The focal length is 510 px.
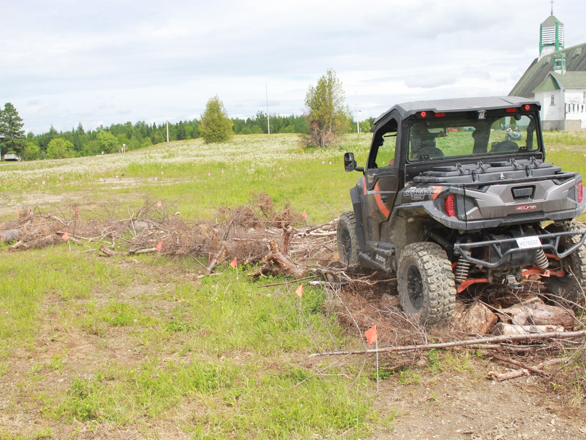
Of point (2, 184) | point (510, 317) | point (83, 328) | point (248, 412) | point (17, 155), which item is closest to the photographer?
point (248, 412)

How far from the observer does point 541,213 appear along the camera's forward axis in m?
4.47

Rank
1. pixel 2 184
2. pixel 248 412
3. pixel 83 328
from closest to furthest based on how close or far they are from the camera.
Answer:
pixel 248 412, pixel 83 328, pixel 2 184

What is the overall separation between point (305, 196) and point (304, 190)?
2.70ft

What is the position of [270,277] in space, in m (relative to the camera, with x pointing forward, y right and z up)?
(7.14, -0.31, -0.80)

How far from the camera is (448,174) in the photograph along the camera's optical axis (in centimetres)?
472

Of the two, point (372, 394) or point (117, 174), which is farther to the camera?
point (117, 174)

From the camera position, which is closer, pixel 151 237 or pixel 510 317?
pixel 510 317

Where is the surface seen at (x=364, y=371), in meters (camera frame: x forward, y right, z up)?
(4.32, 0.61, -1.29)

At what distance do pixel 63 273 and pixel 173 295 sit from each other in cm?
228

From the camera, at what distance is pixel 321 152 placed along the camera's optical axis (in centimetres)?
3581

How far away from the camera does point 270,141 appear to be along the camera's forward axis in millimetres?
63772

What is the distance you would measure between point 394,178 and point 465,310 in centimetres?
151

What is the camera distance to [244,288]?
670 centimetres

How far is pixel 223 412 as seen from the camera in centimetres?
377

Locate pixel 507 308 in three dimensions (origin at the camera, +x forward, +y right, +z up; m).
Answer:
(4.91, 2.10, -0.86)

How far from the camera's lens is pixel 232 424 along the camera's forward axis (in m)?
3.61

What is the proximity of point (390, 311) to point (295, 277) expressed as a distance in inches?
81.7

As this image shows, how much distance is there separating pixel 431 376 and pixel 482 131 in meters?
2.66

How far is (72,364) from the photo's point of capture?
15.8 ft

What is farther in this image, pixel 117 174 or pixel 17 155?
pixel 17 155

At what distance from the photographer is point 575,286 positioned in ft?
16.2

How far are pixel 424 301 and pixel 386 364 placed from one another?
0.68m
